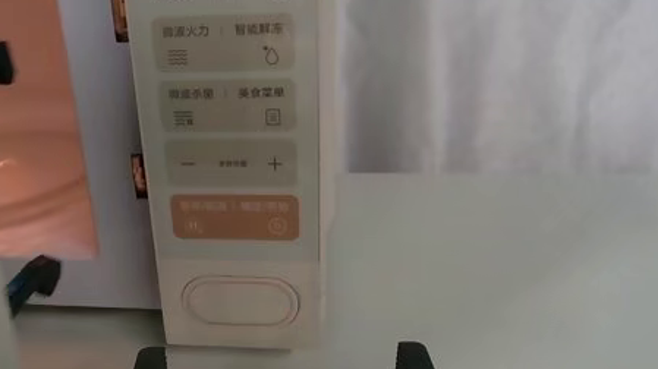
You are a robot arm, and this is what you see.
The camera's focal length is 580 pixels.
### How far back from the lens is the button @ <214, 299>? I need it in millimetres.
285 millimetres

